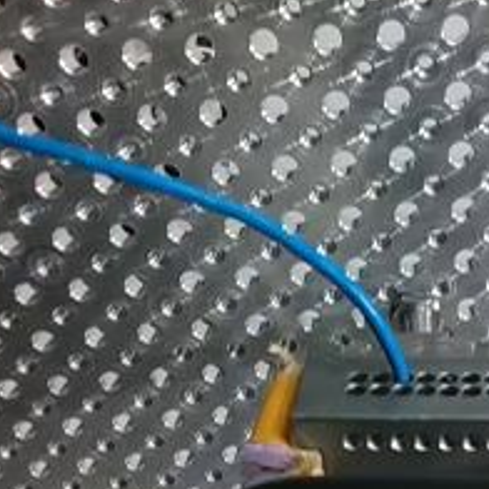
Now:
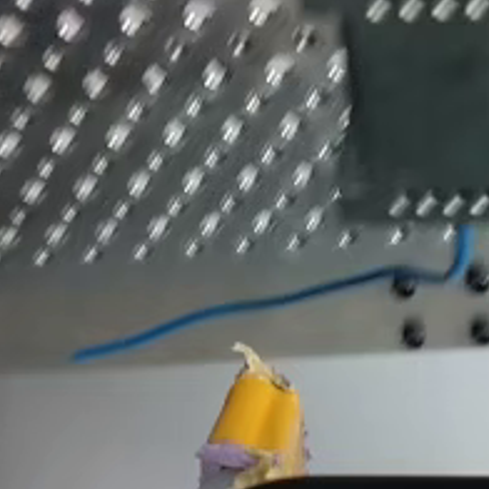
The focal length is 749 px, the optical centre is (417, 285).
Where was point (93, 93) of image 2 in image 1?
[104, 390]
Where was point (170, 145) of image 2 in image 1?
[165, 430]
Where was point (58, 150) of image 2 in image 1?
[66, 435]
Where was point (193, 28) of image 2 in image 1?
[194, 342]
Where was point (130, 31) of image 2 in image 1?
[142, 344]
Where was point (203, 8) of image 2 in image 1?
[204, 328]
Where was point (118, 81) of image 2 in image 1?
[126, 381]
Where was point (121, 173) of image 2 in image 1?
[118, 453]
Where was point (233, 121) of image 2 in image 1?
[221, 410]
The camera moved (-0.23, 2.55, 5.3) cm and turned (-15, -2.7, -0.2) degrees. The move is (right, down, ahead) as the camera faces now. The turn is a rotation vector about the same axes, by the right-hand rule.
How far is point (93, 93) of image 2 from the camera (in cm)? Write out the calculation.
Same point in image 1: (104, 390)
Lens distortion: small
Without the rotation = (104, 390) rotated by (15, 2.7, 0.2) degrees = (145, 192)
Shift in y = 192 - 93 = 99 px
Pixels from centre = 192 - 285 = -93 px
Depth = (focal length * move down - pixels from centre * move ahead) / shift = (749 * 2.55 - (-93) * 5.3) / 99 = (1909.95 - (-492.9)) / 99 = 2402.85 / 99 = 24.3 cm
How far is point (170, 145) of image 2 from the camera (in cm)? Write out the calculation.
Same point in image 1: (165, 430)
Lens distortion: small
Without the rotation = (165, 430) rotated by (15, 2.7, 0.2) degrees = (207, 231)
Shift in y = 231 - 145 = 86 px
Pixels from centre = 231 - 285 = -54 px
Depth = (focal length * move down - pixels from centre * move ahead) / shift = (749 * 2.55 - (-54) * 5.3) / 86 = (1909.95 - (-286.2)) / 86 = 2196.15 / 86 = 25.5 cm
